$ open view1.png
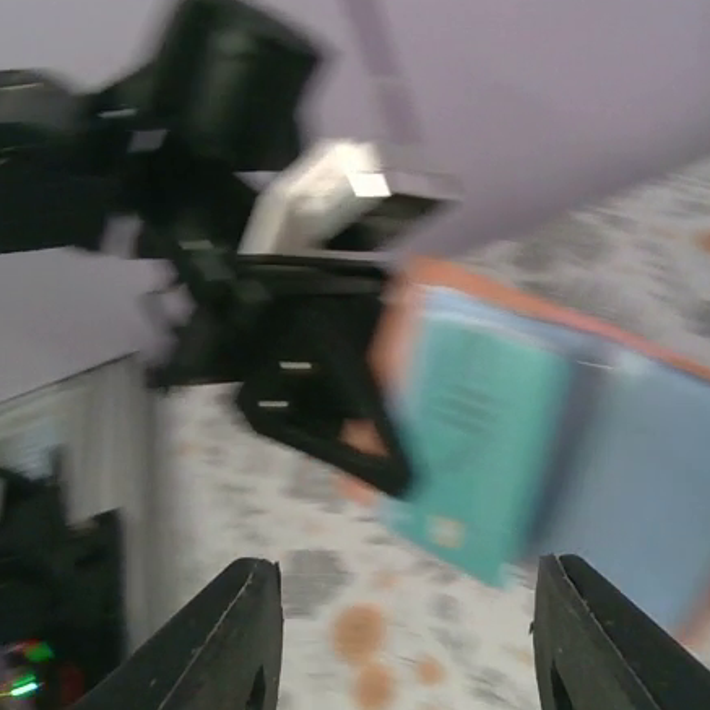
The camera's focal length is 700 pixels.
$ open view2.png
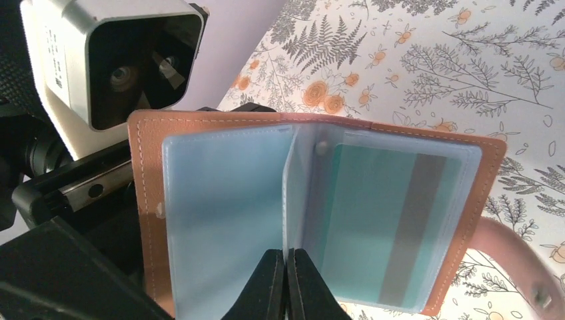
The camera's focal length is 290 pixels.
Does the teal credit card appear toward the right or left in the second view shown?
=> Right.
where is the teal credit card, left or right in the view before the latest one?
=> Right.
